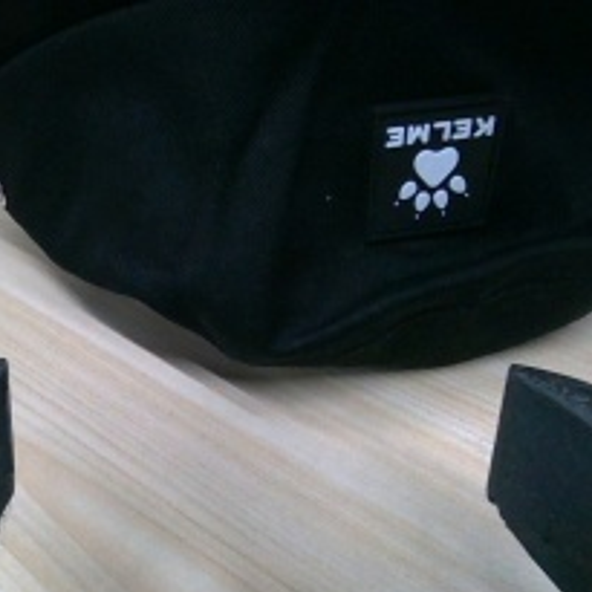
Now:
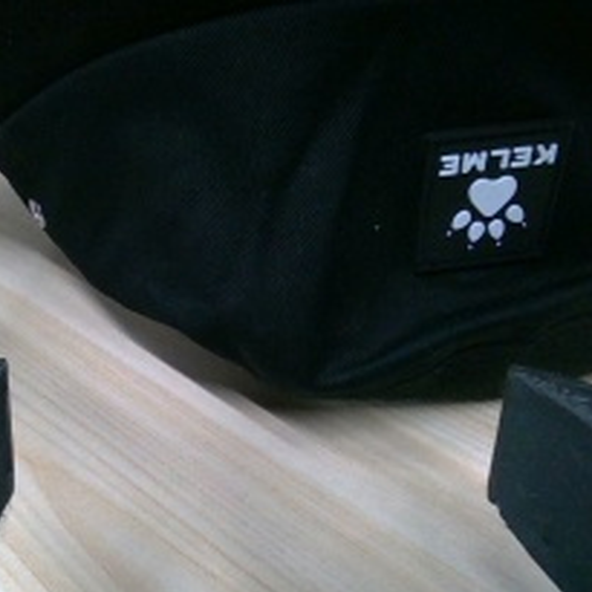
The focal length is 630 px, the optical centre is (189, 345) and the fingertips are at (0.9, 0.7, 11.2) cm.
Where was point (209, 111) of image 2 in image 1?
[163, 84]
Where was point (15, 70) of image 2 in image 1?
out of view
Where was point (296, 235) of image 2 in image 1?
[250, 205]
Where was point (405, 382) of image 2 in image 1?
[358, 348]
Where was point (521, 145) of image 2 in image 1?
[461, 118]
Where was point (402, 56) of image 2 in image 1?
[346, 30]
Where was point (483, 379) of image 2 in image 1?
[432, 346]
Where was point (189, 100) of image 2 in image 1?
[143, 74]
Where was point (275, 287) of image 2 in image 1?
[231, 255]
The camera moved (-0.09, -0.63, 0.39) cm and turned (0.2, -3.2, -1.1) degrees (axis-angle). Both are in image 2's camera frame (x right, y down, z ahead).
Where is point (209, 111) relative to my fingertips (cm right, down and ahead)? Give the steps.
Match in image 1: (163, 84)
Lens distortion: small
Corrected for the turn = (163, 84) rotated by (-0.2, 3.2, 1.1) degrees = (203, 87)
Parallax in y = 87 - 111 = -24 px
Pixels from centre = 87 - 345 = -258 px
Depth = (focal length * move down - pixels from centre * move ahead) / parallax = (630 * (-0.63) - (-258) * 0.39) / (-24) = (-396.9 - (-100.62)) / (-24) = -296.28 / (-24) = 12.3 cm
Right of the camera = (x - centre x) * depth / focal length = (209 - 189) * 12.3 / 630 = 0.4 cm
Down from the camera = (y - centre y) * depth / focal length = (111 - 345) * 12.3 / 630 = -4.6 cm
From the fingertips = (right, down, depth) - fingertips = (0.4, -4.6, 12.3) - (0.9, 0.7, 11.2) = (-0.5, -5.3, 1.1) cm
Is that point where the fingertips would close? no
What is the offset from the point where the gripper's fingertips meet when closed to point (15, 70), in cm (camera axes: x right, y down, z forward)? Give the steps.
Match in image 1: out of view, so can't triangulate
Depth ≈ 13.9 cm
Right of the camera = (x - centre x) * depth / focal length = (15 - 189) * 13.9 / 630 = -3.8 cm
Down from the camera = (y - centre y) * depth / focal length = (70 - 345) * 13.9 / 630 = -6.1 cm
From the fingertips = (right, down, depth) - fingertips = (-3.8, -6.1, 13.9) - (0.9, 0.7, 11.2) = (-4.7, -6.8, 2.7) cm
Is that point where the fingertips would close? no
